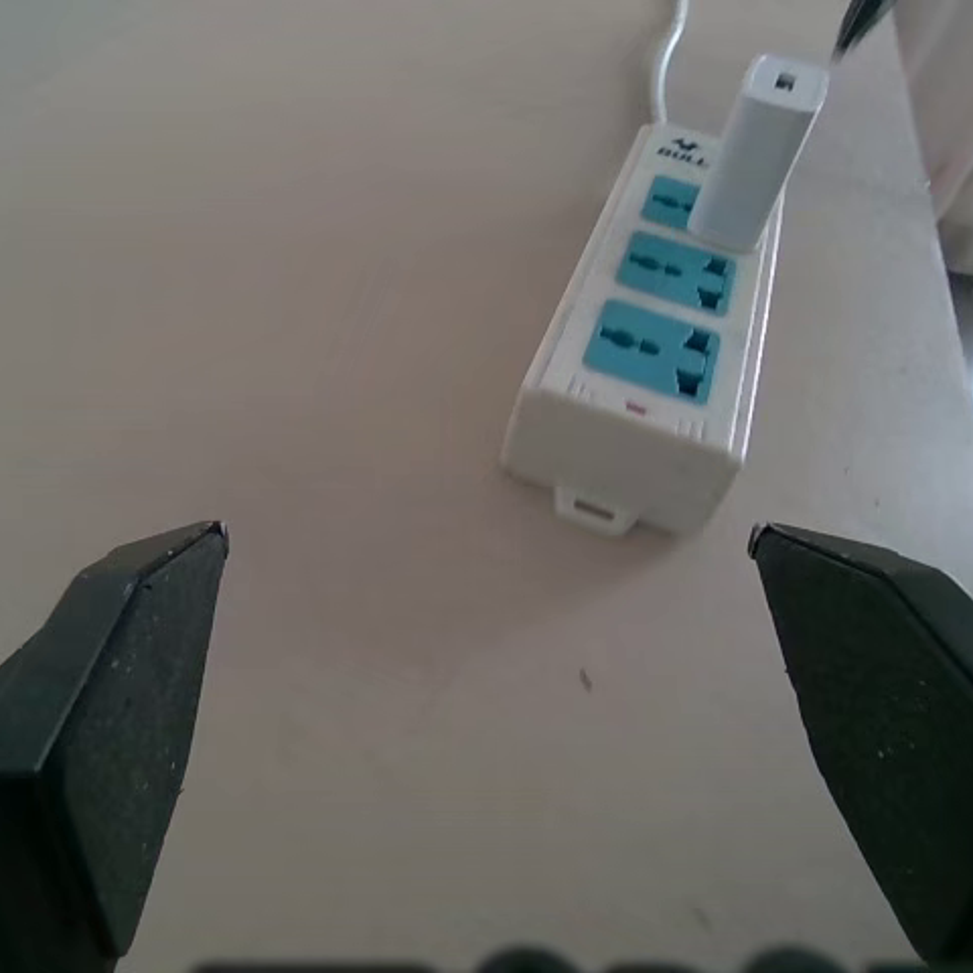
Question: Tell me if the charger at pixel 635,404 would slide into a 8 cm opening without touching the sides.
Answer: Yes.

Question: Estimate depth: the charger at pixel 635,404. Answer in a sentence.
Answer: That's 20.0 cm.

